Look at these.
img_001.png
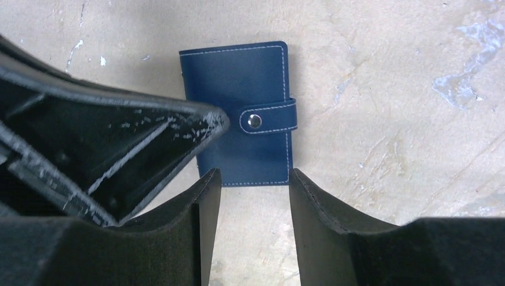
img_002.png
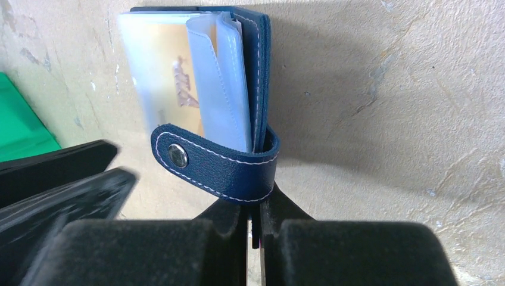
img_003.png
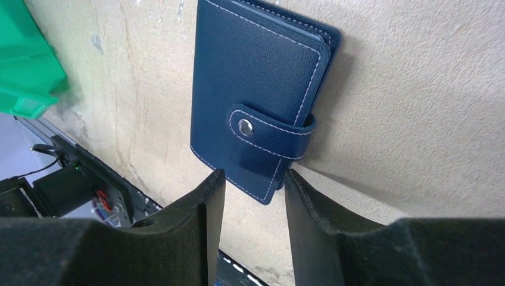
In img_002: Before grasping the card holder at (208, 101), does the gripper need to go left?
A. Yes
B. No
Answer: A
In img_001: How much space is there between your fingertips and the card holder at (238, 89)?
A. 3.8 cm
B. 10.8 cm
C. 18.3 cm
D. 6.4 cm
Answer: D
